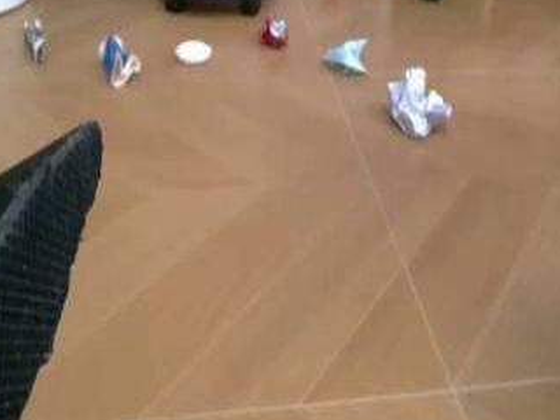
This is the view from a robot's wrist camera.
Input: Need depth of the point at (98, 415) from the camera.
Output: roughly 70.1 cm
Input: For my depth test, please say which of the point at (391, 216) and the point at (132, 88) is the farther object.
Output: the point at (132, 88)
Input: the depth at the point at (405, 153)?
Output: roughly 112.8 cm
Input: I need to know if the point at (200, 387) is closer than 100 cm to the camera. Return a boolean.
Output: true
Input: Need depth of the point at (77, 55) from the camera.
Output: roughly 139.5 cm
